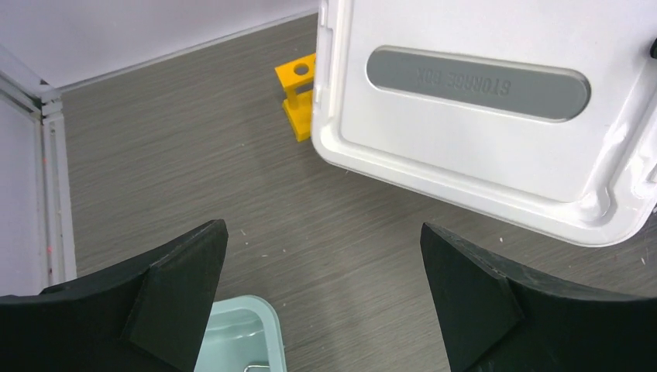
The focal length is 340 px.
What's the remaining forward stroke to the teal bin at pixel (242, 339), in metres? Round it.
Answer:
0.04 m.
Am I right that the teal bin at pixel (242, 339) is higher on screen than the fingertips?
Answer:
No.
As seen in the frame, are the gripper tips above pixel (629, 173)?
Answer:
No.
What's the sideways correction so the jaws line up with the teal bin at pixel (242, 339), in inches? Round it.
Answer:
Left: 4 in.
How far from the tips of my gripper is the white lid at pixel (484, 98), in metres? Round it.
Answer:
0.19 m.
